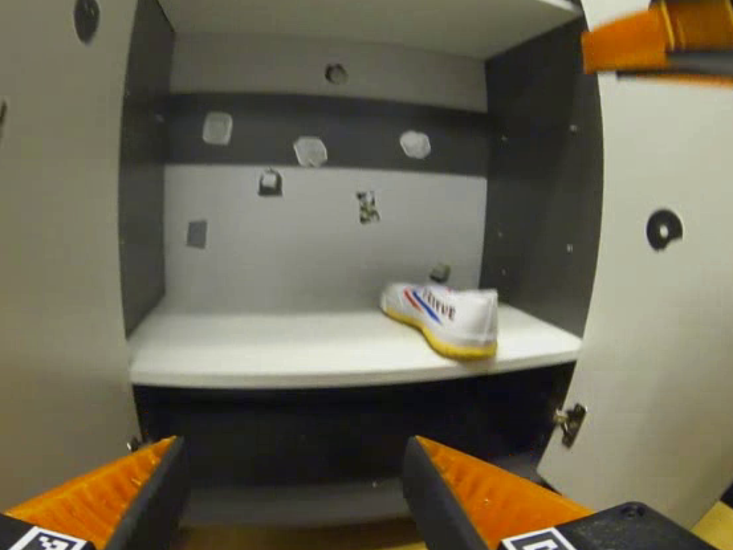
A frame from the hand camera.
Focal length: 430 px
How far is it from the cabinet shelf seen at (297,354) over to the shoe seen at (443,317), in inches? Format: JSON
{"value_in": 5.8}

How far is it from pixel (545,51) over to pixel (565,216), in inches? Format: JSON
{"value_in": 9.3}

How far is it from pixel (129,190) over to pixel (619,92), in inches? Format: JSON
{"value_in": 19.3}

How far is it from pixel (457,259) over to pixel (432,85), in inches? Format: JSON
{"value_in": 11.6}

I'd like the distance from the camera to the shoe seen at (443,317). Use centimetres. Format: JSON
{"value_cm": 38.4}

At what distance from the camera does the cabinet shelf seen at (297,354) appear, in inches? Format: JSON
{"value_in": 16.1}

